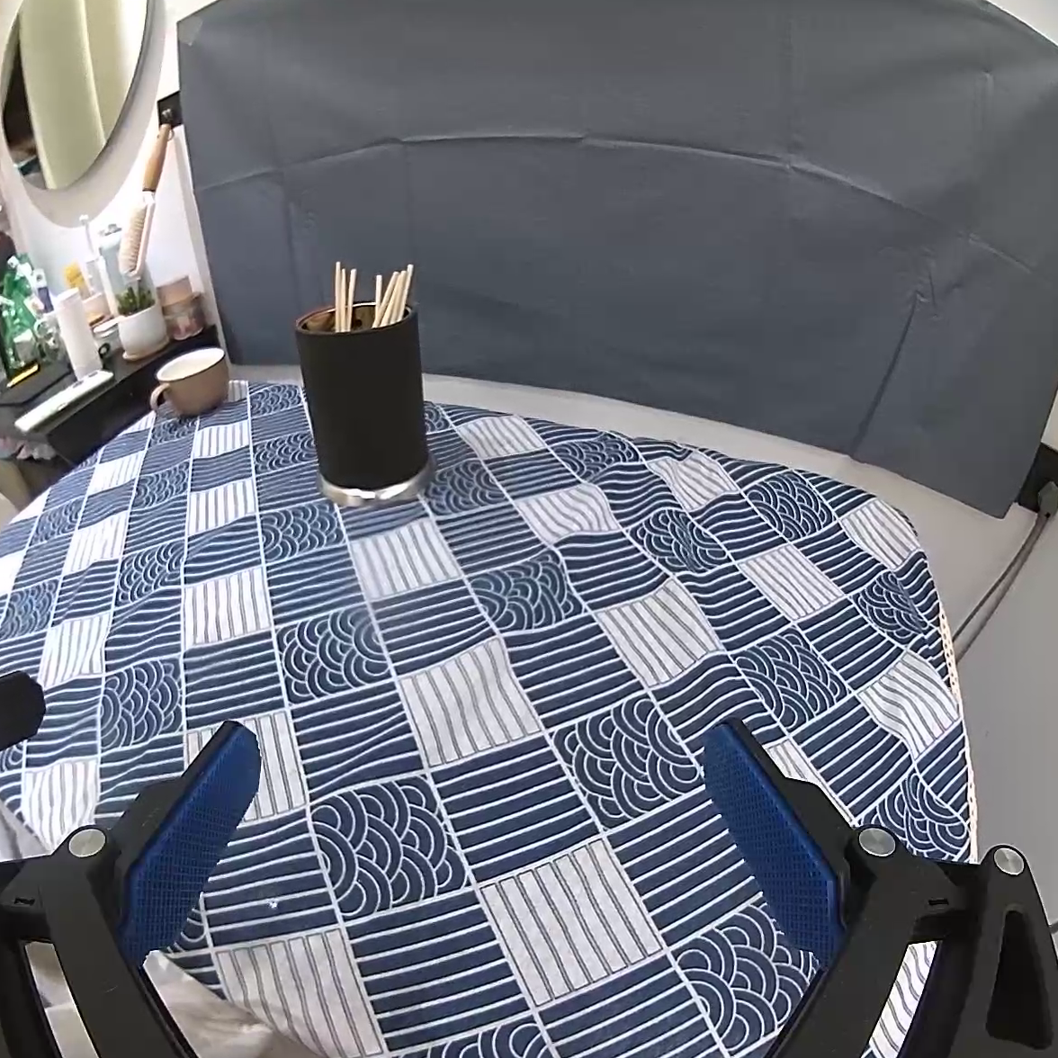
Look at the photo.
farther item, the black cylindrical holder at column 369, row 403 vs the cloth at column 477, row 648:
black cylindrical holder
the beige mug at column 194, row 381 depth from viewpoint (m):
0.631
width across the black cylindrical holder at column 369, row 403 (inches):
4.0
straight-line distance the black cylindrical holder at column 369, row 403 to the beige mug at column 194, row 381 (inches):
14.0
